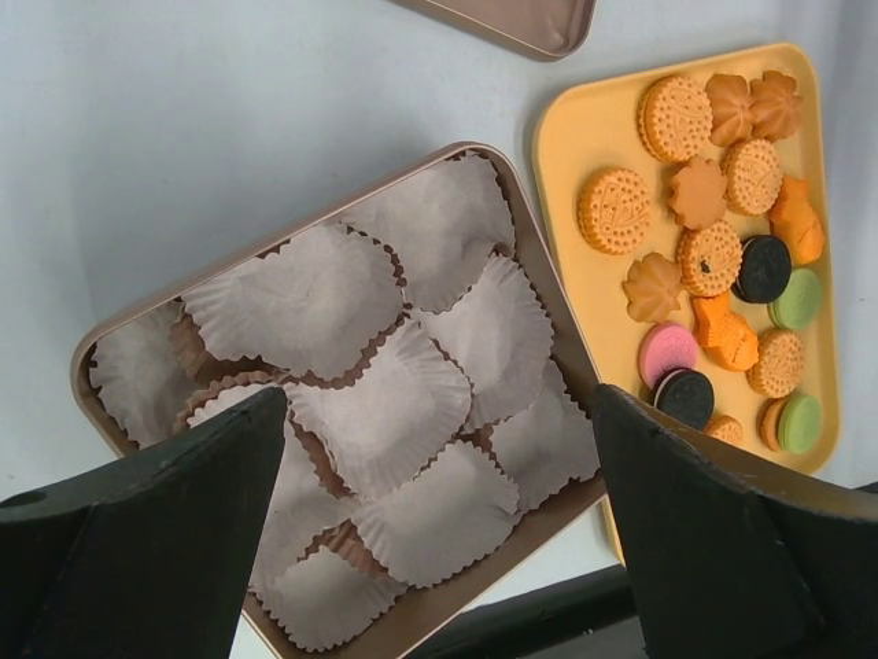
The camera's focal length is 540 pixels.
is the yellow plastic tray near [565, 131] left of the jaws
(Y/N) Answer: N
what's the forward distance to the yellow plastic tray near [565, 131] from the fingertips along the gripper's pointing direction
Report lengths in centimeters. Roughly is fine. Write numbers in words. Answer: nineteen centimetres
